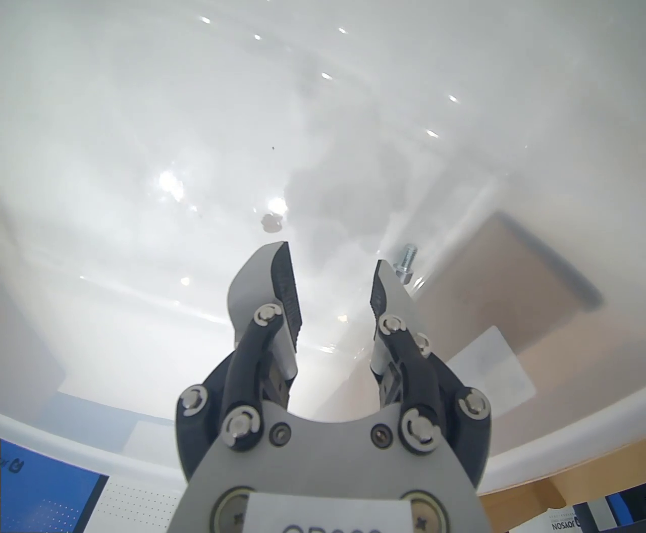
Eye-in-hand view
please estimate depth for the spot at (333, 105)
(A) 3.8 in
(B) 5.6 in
A
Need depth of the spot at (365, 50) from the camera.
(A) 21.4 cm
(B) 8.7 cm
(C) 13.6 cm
B
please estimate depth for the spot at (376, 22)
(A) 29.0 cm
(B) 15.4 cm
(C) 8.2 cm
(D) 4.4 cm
C
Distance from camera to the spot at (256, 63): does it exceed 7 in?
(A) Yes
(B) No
B
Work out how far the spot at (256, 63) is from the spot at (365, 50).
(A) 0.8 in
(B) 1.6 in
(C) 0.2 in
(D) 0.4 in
B
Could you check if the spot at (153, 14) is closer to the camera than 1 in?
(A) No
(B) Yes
A
